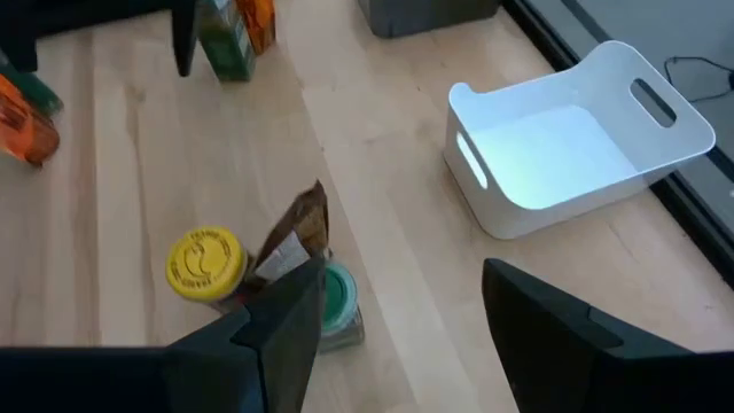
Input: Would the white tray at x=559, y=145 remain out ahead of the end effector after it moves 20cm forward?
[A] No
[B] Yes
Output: B
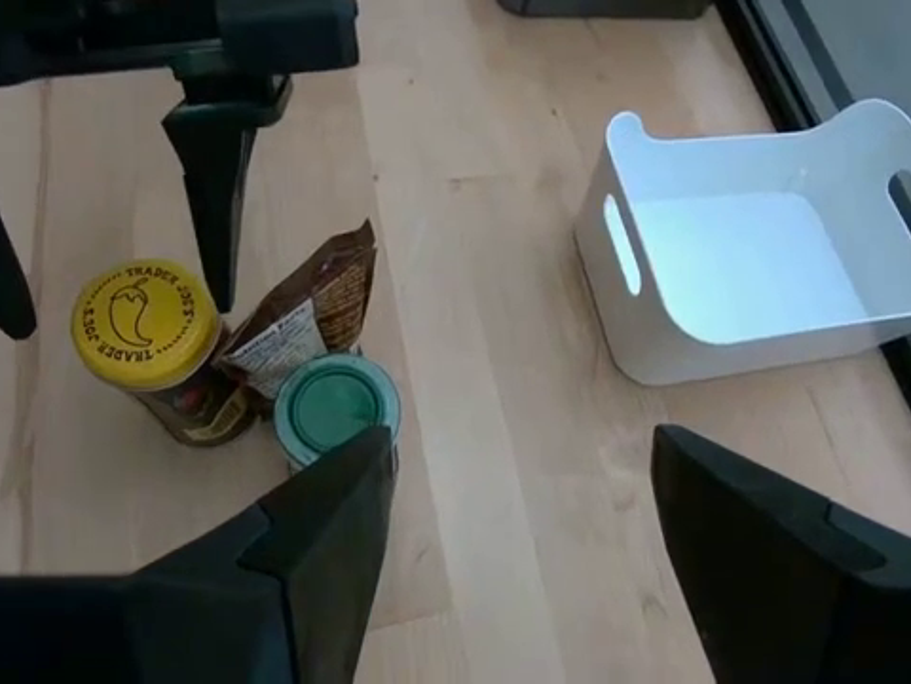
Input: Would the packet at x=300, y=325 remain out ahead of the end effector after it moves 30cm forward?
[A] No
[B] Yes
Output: A
